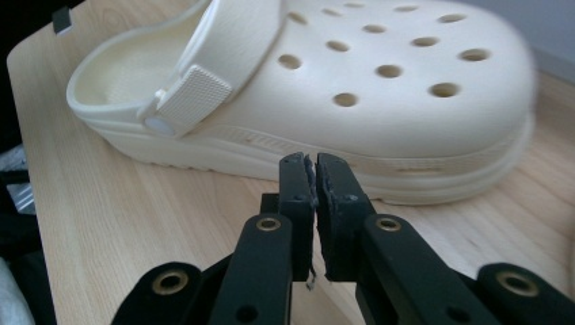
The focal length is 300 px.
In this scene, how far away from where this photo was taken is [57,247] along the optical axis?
0.648 ft

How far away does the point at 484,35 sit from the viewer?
0.132 metres

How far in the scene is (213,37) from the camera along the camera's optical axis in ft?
0.406

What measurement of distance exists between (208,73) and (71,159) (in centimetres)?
17.4

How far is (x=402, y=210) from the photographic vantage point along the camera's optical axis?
0.507 feet

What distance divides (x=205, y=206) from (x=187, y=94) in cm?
7.5

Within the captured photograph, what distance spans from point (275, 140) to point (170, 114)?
0.057 m

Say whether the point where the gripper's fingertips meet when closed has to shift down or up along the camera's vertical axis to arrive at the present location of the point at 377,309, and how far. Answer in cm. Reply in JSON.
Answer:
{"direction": "down", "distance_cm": 2.6}

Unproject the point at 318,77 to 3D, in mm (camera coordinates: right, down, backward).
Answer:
(14, -38, -132)

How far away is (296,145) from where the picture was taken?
0.466 feet

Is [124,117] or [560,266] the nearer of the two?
[560,266]

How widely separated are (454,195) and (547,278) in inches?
1.91

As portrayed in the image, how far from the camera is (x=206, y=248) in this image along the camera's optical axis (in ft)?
0.563

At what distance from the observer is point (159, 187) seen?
0.655 feet

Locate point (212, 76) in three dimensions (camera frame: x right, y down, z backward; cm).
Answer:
(-3.3, -3.9, -13.2)

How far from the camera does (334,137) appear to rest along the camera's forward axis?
0.441ft

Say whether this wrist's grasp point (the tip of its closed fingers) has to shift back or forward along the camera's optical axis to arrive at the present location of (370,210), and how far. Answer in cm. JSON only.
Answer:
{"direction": "back", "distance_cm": 3.4}

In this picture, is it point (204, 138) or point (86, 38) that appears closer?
point (204, 138)

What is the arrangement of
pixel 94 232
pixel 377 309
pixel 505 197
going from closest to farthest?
pixel 377 309
pixel 505 197
pixel 94 232

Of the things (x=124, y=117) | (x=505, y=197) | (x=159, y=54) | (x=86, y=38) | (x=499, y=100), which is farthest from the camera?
(x=86, y=38)

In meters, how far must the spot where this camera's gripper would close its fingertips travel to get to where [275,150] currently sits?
0.048

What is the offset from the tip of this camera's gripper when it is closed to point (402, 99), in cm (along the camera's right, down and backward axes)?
(4.0, -3.5, -1.2)

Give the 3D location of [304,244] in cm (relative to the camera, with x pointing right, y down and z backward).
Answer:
(0.5, 2.2, -7.9)

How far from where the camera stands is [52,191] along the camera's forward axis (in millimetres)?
222

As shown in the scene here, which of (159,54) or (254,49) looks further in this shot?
(159,54)

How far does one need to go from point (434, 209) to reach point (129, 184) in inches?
7.69

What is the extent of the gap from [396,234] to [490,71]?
3.86 inches
